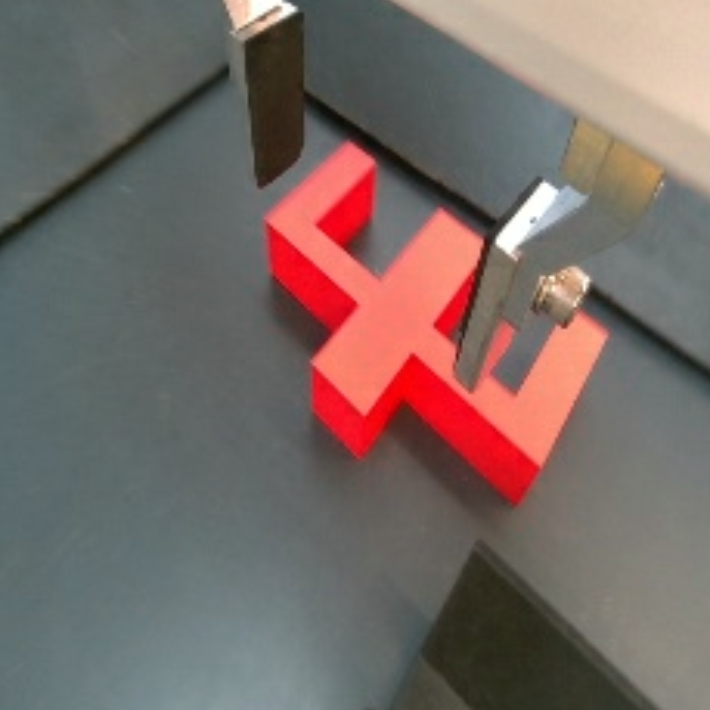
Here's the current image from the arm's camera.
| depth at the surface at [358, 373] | 20.7 cm |
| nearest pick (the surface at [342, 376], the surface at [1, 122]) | The surface at [342, 376] |
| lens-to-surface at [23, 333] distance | 24.1 cm |
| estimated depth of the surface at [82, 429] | 22.0 cm |
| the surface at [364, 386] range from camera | 20.4 cm |
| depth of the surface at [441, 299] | 22.8 cm |
